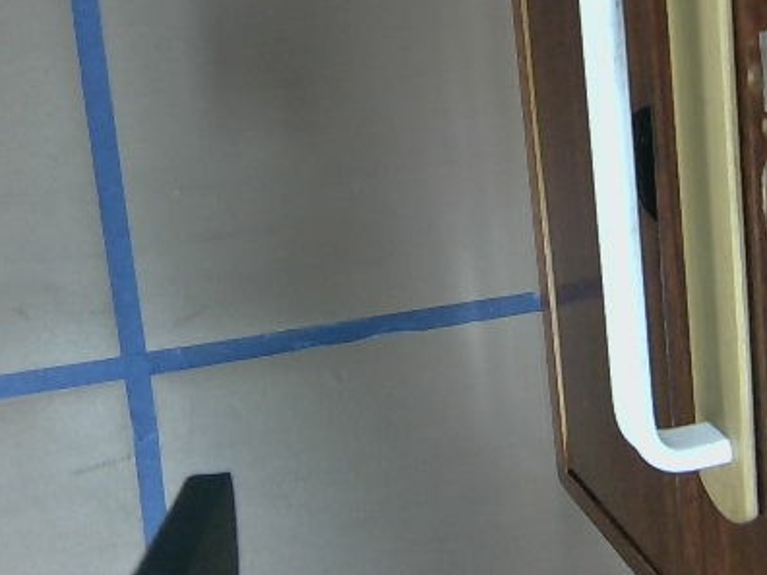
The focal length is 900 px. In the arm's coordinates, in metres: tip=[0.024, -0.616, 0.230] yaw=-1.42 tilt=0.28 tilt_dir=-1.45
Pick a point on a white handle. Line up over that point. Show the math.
White handle: pixel (688, 448)
Going straight down, the gripper lands at: (314, 240)
Gap right in the picture ≈ 0.083 m
Gap up in the picture ≈ -0.037 m
Picture right, in the arm's axes = (cos(yaw), sin(yaw)) = (cos(-1.42), sin(-1.42)) = (0.150, -0.989)
Picture up, in the arm's axes = (-sin(yaw), cos(yaw)) = (0.989, 0.150)
Move = gap right × picture right + gap up × picture up = 0.083 × (0.150, -0.989) + (-0.037) × (0.989, 0.150) = (-0.024, -0.088) m
New position = tip + move = (0.024, -0.616) + (-0.024, -0.088) = (0.000, -0.704) m
Length of the move = √((-0.024)² + (-0.088)²) = 0.091 m
Lined up to begin with (within 0.02 m)? 0.091 ≥ 0.02, so no
